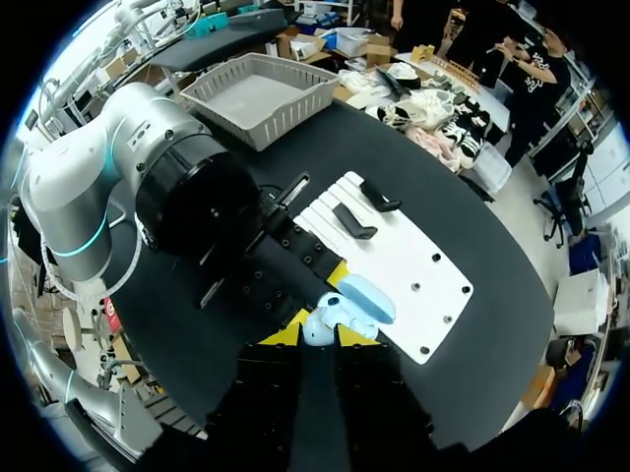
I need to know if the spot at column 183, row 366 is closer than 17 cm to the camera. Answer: nope
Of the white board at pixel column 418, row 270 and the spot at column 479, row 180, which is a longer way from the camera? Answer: the spot at column 479, row 180
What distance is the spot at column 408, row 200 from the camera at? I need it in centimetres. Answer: roughly 32.9 cm
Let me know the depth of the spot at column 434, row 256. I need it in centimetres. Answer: roughly 28.5 cm
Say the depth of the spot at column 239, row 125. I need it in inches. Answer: roughly 11.0 in
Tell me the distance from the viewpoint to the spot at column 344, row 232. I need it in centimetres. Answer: roughly 30.2 cm
